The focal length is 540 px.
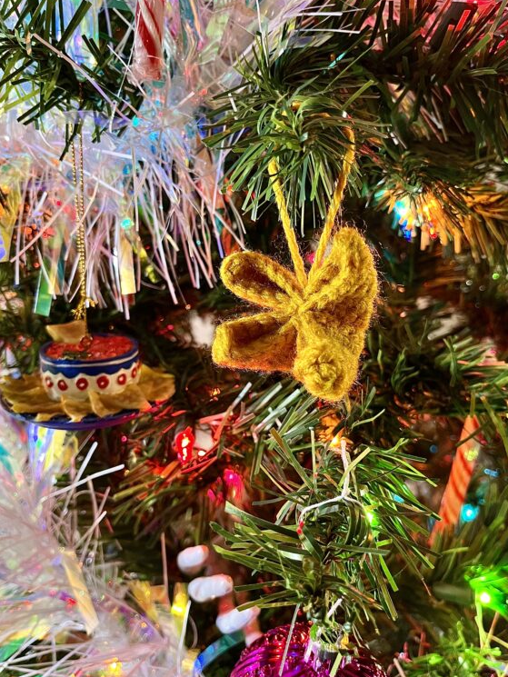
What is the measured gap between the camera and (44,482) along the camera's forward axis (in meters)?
0.39

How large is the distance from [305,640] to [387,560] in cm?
11

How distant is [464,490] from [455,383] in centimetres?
15

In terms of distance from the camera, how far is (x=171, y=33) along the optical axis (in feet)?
0.98

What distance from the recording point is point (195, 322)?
568 millimetres

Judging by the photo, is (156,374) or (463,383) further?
(156,374)

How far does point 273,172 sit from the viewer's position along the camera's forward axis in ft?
0.81

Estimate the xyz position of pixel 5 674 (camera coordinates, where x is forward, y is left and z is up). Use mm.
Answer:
(426, 193, -262)

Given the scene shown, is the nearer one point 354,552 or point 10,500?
point 354,552

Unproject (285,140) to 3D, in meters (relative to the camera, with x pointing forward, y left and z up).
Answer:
(0.23, -0.01, 0.08)

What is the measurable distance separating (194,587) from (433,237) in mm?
303

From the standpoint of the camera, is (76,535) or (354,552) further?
(76,535)

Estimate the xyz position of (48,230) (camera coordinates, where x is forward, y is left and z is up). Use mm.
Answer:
(458, 173, 91)

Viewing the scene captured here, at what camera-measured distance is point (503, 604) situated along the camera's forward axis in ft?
1.14

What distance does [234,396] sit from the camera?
1.55 ft

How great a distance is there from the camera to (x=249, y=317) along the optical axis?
0.26 metres

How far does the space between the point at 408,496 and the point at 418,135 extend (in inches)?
8.8

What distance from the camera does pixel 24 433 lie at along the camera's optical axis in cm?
51

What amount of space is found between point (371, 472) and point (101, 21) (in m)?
0.36

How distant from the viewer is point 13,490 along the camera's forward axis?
38 cm

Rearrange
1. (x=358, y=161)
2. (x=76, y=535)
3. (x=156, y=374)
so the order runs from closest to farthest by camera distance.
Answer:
(x=358, y=161)
(x=76, y=535)
(x=156, y=374)

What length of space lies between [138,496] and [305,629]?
7.2 inches

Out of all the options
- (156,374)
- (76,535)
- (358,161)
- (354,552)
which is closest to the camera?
(354,552)
